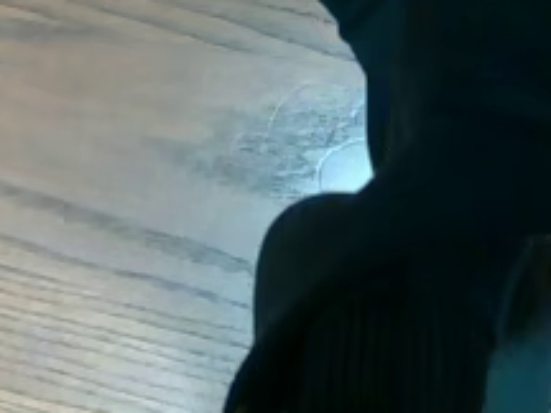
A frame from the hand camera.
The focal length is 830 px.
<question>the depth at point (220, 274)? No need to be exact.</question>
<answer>30 cm.</answer>
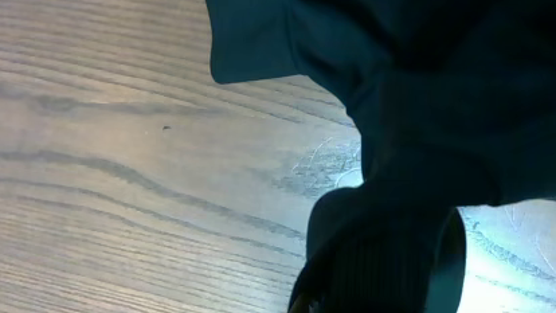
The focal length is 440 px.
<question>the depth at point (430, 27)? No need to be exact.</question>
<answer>23 cm.</answer>
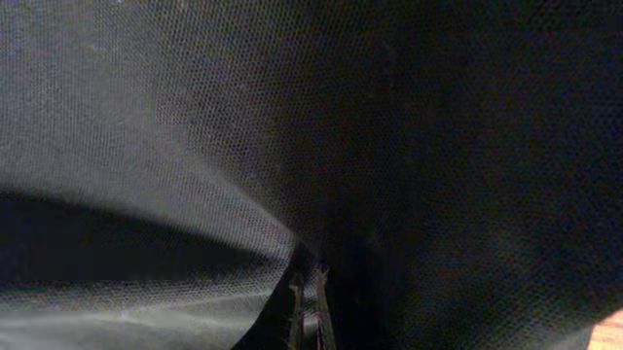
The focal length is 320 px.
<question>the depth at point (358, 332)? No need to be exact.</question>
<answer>6 cm.</answer>
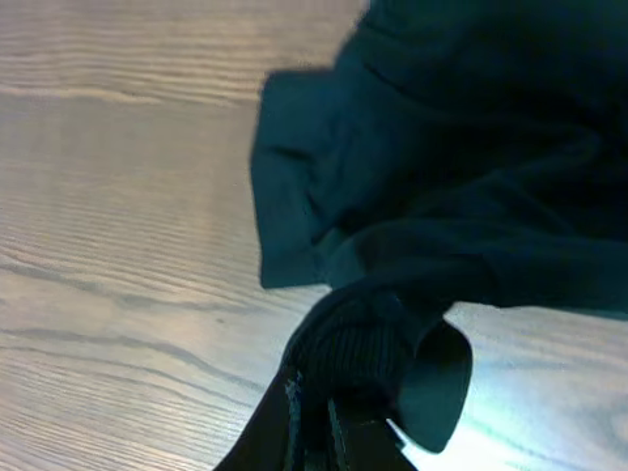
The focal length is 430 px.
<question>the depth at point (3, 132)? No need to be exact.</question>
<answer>46 cm.</answer>
